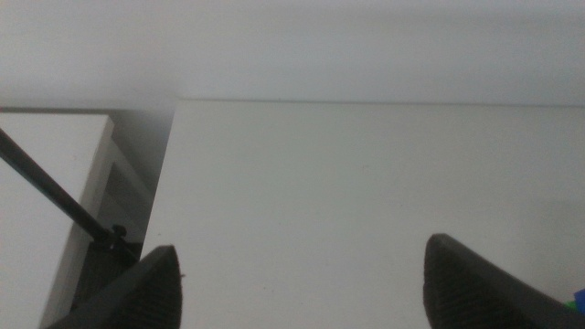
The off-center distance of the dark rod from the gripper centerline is 27.2 cm left.
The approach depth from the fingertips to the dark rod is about 27.9 cm.
